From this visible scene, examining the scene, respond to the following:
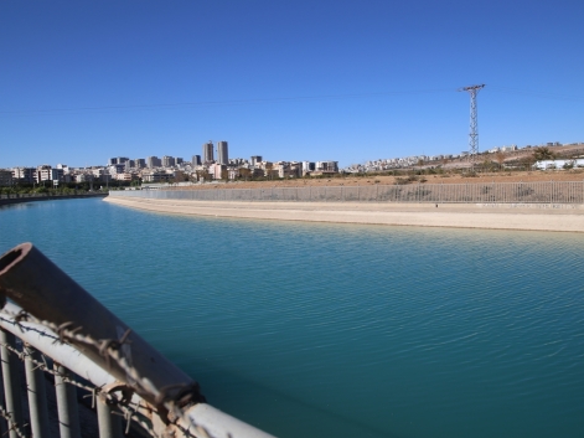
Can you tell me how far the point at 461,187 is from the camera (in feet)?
110

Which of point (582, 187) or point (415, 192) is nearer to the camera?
point (582, 187)

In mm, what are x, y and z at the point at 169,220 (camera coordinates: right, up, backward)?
(-10534, -111, -45002)

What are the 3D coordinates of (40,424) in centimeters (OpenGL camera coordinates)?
(-102, -84, -213)

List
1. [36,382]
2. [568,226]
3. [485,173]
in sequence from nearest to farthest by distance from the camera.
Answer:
[36,382] < [568,226] < [485,173]

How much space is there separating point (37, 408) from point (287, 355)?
7301 millimetres

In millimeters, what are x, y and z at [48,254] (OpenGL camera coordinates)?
(-10851, -1608, -23435)

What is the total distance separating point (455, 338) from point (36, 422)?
29.5 ft

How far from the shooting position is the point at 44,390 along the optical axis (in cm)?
211

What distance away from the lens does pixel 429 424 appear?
673 centimetres

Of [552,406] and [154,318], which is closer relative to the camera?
[552,406]

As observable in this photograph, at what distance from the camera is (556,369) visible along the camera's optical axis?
831 centimetres

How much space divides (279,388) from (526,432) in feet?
11.0

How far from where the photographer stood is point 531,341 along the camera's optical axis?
31.7 feet

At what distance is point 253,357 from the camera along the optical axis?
910 centimetres

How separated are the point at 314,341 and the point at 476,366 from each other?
2.92 m

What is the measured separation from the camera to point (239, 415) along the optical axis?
7.00 m

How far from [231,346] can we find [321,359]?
1.80m

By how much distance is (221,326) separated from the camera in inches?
432

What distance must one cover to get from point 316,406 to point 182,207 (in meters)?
49.0

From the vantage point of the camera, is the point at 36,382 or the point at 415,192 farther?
the point at 415,192

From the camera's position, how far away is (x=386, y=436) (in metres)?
6.45

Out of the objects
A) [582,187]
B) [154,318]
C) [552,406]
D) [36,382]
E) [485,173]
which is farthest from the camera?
[485,173]
